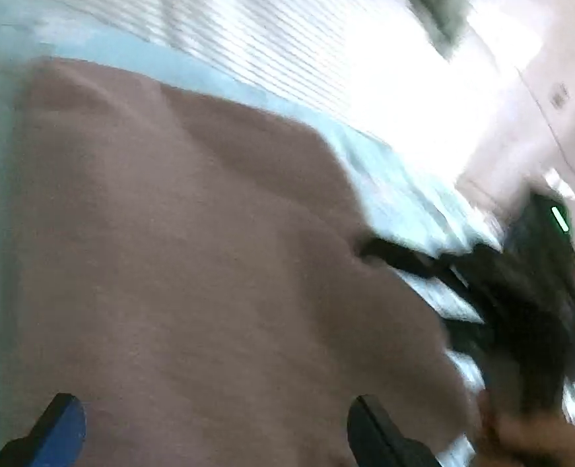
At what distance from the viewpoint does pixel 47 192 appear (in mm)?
191

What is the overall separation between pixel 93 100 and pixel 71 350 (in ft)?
0.58

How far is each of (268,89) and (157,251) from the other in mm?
393

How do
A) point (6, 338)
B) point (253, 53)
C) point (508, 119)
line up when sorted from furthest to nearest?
point (508, 119) → point (253, 53) → point (6, 338)

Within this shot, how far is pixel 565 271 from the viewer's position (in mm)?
187

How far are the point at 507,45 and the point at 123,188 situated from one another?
100.1cm

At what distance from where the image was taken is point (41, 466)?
0.07m

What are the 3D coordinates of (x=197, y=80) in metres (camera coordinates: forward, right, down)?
(0.400, -0.088, -0.162)

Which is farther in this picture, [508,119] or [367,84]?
[508,119]

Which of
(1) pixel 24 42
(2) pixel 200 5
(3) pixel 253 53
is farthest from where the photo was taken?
(3) pixel 253 53

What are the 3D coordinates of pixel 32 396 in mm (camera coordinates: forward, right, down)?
(126, -98, 62)

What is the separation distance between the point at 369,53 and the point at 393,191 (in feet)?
0.77

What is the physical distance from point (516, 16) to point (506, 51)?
10.1cm

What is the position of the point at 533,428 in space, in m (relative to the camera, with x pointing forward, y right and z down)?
(0.172, 0.139, 0.096)

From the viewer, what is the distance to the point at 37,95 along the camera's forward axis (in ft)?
0.78

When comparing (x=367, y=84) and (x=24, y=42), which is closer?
(x=24, y=42)

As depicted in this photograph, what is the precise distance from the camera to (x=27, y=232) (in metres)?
0.17

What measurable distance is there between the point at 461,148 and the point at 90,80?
827 millimetres

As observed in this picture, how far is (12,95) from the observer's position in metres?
0.23

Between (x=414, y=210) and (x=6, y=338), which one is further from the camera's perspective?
(x=414, y=210)

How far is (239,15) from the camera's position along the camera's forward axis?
17.62 inches

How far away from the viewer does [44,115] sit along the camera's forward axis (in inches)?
8.89

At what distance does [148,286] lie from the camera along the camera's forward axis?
183 mm
